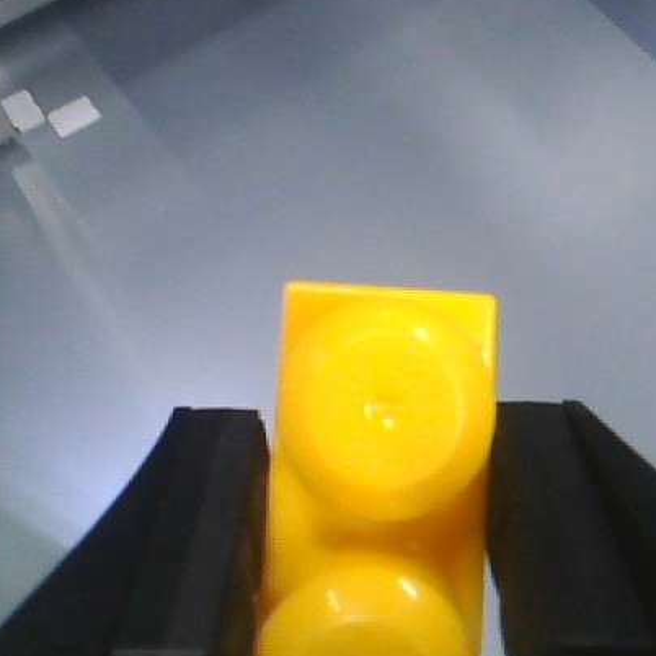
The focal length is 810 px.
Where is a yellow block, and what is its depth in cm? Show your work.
Position in the image: (374, 545)
Edges: (272, 474), (485, 487)
Span in the image = √((485 - 272)² + (487 - 474)²) = 213 px
Physical span ≈ 3.0 cm
Depth = focal length × physical span / span in the image = 810 × 3.0 / 213 = 11.4 cm
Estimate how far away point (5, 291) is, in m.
1.123
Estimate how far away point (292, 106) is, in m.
1.313
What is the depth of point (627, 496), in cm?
9.3
